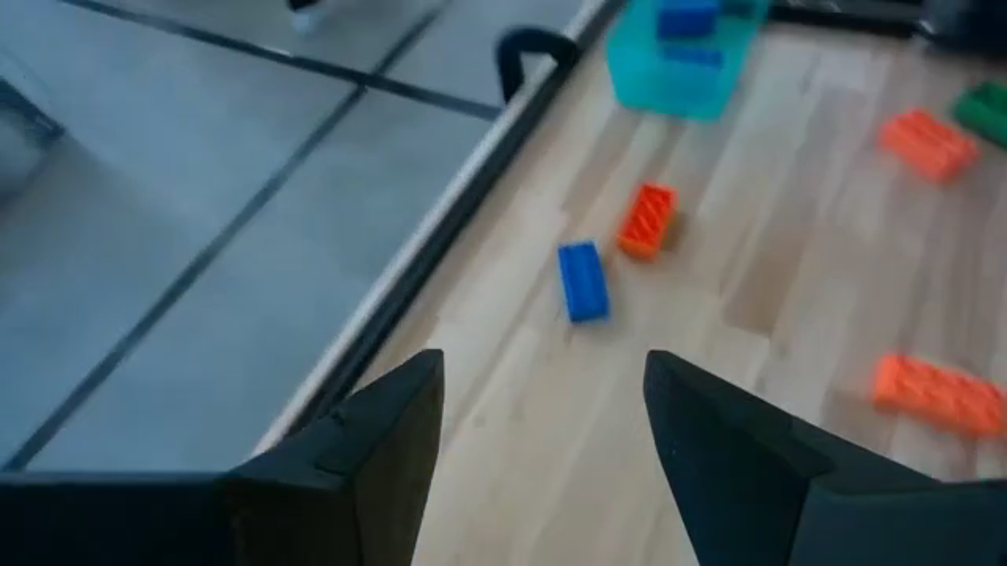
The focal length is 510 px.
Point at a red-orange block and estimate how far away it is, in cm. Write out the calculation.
Pixel: (938, 393)
Edge pixels: (934, 421), (950, 370)
Apparent size = √((950 - 934)² + (421 - 370)²) = 53 px
Physical size ≈ 3.4 cm
Depth = focal length · physical size / apparent size = 510 · 3.4 / 53 = 32.7 cm
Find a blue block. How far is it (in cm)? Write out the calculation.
Pixel: (582, 274)
Edge pixels: (576, 244), (591, 320)
Apparent size = √((591 - 576)² + (320 - 244)²) = 77 px
Physical size ≈ 6.4 cm
Depth = focal length · physical size / apparent size = 510 · 6.4 / 77 = 42.4 cm
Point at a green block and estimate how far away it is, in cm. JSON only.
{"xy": [981, 107], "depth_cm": 41.8}
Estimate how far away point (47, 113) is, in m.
2.406
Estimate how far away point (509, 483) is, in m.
0.355
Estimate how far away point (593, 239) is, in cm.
44.6
